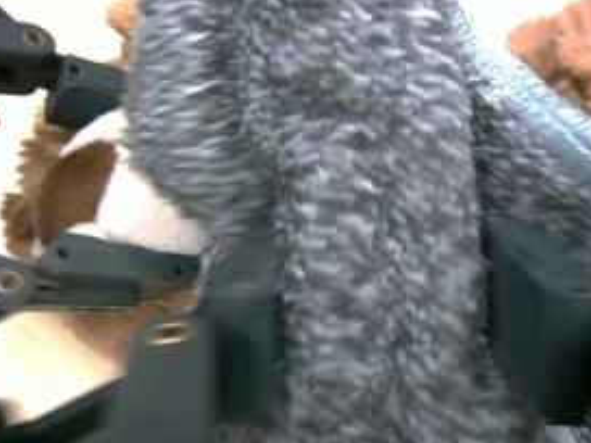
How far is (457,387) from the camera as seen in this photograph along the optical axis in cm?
8.0

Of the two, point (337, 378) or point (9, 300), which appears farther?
point (9, 300)

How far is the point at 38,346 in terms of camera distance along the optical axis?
218 millimetres

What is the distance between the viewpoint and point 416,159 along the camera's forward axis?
0.08m

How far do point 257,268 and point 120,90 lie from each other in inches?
4.03

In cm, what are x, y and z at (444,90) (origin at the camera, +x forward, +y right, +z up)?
(8.2, 2.7, 2.4)

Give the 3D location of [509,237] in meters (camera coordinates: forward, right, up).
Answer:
(0.083, 0.039, -0.003)

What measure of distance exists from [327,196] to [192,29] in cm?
4.3

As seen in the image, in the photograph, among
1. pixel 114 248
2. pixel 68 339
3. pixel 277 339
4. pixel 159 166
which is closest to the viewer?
pixel 277 339

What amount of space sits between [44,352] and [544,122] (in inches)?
8.56

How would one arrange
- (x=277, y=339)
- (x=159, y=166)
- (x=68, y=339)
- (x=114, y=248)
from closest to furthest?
(x=277, y=339), (x=159, y=166), (x=114, y=248), (x=68, y=339)

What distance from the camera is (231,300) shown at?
0.07 metres

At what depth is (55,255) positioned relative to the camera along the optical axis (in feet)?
0.43

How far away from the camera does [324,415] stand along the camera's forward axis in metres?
0.08

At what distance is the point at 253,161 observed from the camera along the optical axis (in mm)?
93

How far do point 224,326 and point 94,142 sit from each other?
10.1 centimetres

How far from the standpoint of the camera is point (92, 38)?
0.29m

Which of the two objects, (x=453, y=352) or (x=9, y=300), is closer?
(x=453, y=352)

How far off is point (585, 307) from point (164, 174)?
93mm

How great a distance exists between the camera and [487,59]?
9.2 centimetres

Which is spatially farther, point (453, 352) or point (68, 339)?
point (68, 339)

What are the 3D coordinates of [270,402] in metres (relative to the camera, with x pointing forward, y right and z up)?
(0.078, -0.004, -0.029)

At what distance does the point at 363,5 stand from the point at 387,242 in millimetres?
43
